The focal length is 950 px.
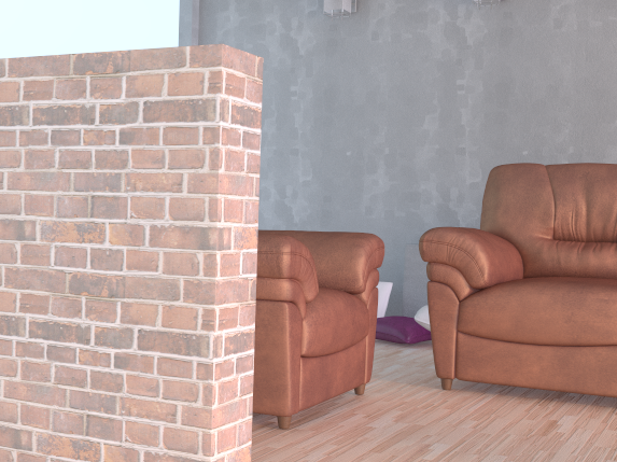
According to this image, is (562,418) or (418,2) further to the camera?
(418,2)

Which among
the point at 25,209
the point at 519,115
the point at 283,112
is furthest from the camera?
the point at 283,112

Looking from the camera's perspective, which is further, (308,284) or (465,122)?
(465,122)

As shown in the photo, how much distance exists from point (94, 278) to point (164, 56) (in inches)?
21.4

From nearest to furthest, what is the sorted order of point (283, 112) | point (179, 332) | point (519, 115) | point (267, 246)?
1. point (179, 332)
2. point (267, 246)
3. point (519, 115)
4. point (283, 112)

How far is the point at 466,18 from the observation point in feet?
18.4

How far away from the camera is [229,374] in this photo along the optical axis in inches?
85.6

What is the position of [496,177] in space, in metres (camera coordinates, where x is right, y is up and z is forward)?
(0.88, 0.25, 4.59)

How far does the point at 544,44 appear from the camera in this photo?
17.8 ft

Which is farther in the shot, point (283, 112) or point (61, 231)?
point (283, 112)

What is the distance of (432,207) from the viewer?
568cm

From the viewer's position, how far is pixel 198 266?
2117 millimetres

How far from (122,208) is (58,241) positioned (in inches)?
8.0

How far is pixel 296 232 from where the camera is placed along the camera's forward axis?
150 inches

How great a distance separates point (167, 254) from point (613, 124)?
3.74m

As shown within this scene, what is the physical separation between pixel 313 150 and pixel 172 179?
3878 mm

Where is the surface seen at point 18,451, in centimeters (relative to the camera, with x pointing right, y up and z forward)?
(-73, -55, 233)

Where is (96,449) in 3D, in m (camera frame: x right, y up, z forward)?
(-0.51, -0.52, 2.23)

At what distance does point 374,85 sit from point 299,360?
3.08 m

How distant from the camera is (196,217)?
6.96ft

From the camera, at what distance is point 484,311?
3.78 meters

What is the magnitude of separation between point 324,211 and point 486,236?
6.38ft

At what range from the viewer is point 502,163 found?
5522 mm
